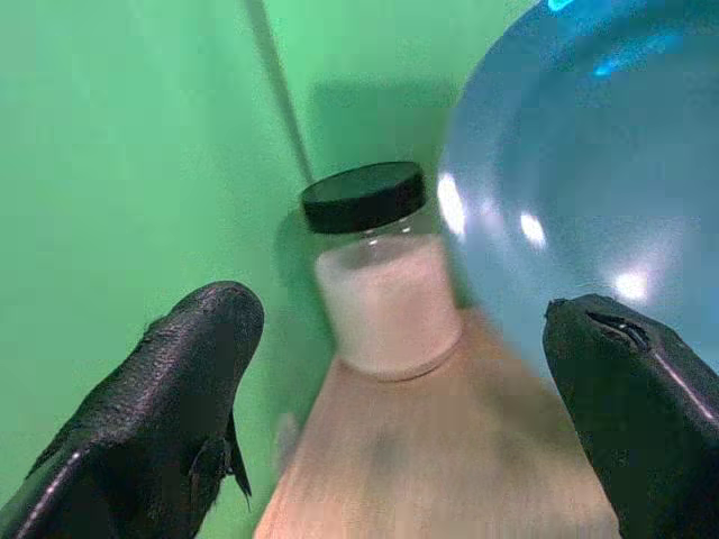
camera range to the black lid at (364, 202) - 13.0 inches
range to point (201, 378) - 2.9 inches
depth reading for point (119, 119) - 9.7 inches
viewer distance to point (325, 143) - 16.7 inches
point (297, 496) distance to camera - 11.6 inches
